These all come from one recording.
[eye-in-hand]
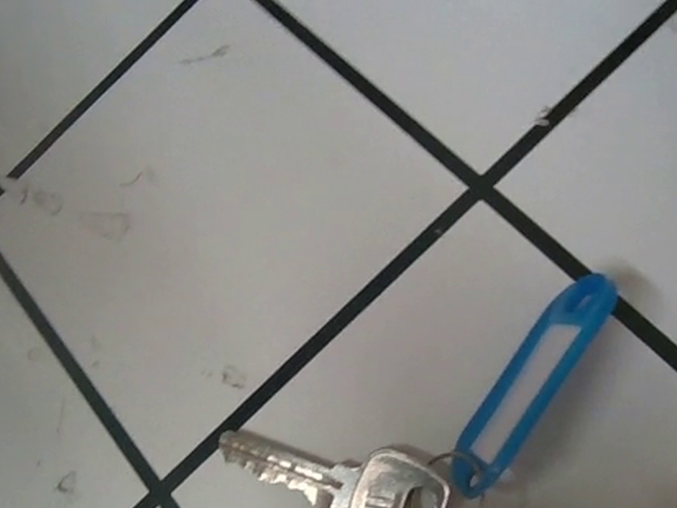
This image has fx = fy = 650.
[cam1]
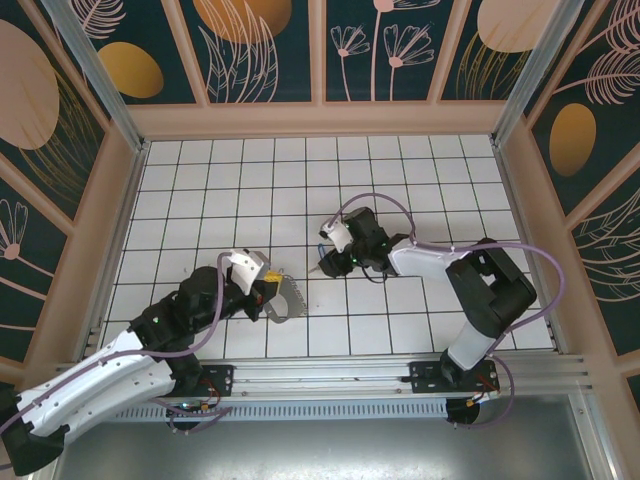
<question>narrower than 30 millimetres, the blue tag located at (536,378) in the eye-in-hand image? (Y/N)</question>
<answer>Y</answer>
